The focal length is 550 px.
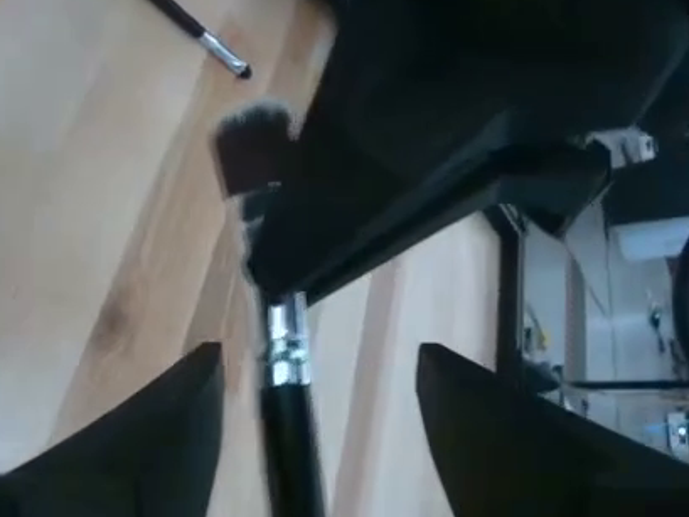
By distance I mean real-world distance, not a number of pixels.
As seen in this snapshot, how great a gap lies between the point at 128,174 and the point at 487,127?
0.177 meters

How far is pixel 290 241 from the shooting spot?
0.328 ft

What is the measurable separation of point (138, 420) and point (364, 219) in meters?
0.052

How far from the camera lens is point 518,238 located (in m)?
0.626

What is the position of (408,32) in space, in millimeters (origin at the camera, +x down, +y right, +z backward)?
(-37, 10, -92)

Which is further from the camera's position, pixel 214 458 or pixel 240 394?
pixel 240 394

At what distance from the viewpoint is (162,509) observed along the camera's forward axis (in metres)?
0.063

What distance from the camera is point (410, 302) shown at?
16.85 inches

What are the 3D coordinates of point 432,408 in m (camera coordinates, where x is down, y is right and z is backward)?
(0.027, 0.015, -0.101)

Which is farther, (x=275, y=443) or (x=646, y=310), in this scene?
(x=646, y=310)

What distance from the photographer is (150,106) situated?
0.806 feet

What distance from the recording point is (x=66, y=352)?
0.192 m

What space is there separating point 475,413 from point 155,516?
0.157 ft

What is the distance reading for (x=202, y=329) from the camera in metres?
0.250

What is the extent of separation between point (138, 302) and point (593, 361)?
4599 millimetres

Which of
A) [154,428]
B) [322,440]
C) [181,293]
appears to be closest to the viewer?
[154,428]

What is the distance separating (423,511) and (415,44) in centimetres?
37.2

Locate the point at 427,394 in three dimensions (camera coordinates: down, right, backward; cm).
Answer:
(2.5, 1.5, -10.4)

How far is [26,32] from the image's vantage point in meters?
0.199

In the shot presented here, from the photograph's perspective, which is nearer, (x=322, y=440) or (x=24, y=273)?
(x=24, y=273)

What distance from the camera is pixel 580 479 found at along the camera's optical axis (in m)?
0.063

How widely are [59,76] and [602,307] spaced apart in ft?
16.952

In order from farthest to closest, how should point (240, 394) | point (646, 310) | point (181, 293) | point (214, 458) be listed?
point (646, 310), point (240, 394), point (181, 293), point (214, 458)
